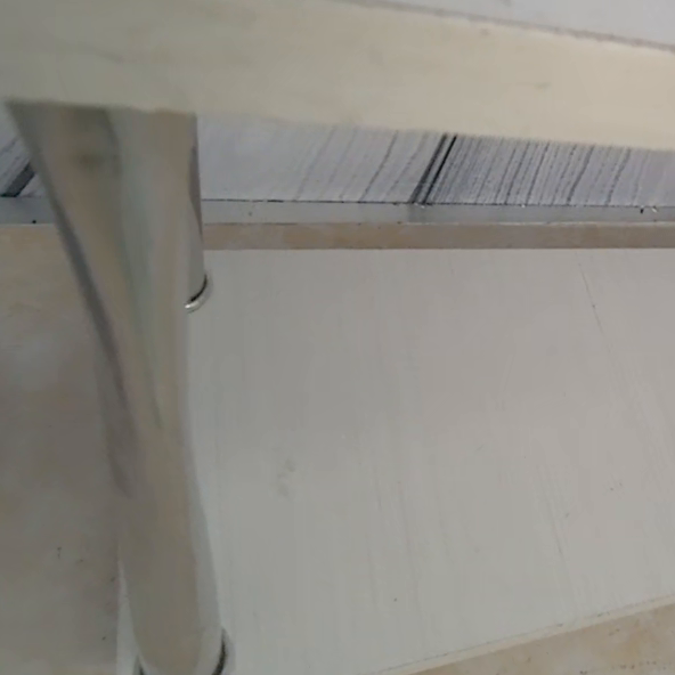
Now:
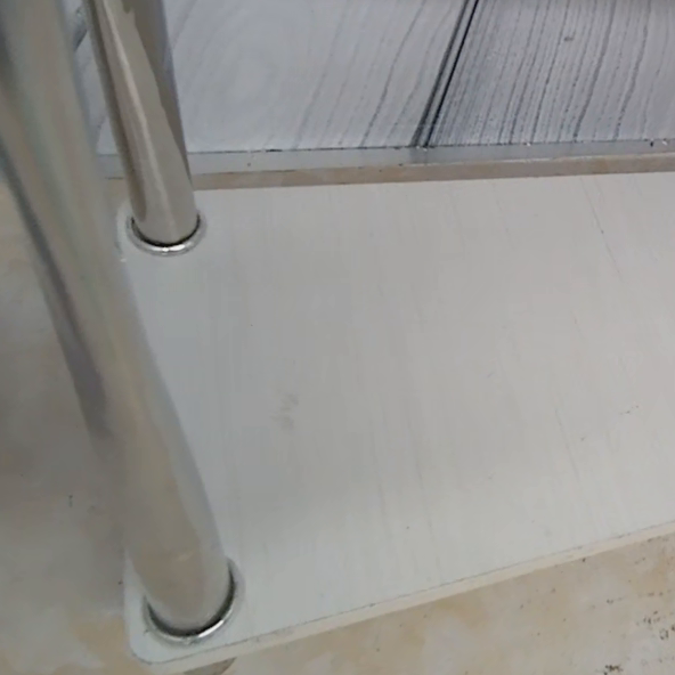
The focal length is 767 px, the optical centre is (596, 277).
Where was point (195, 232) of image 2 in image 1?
[202, 292]
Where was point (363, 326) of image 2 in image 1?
[360, 394]
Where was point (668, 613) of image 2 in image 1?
out of view
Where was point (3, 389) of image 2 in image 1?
out of view
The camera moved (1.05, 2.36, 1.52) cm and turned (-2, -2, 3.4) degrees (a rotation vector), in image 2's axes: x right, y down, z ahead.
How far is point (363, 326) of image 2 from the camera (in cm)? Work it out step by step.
In image 1: (360, 394)
Lens distortion: small, but non-square pixels can throw off triangulation
Depth by eye: about 34.4 cm
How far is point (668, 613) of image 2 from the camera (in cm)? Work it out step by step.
In image 1: out of view, so can't triangulate
Depth by eye: about 38.2 cm
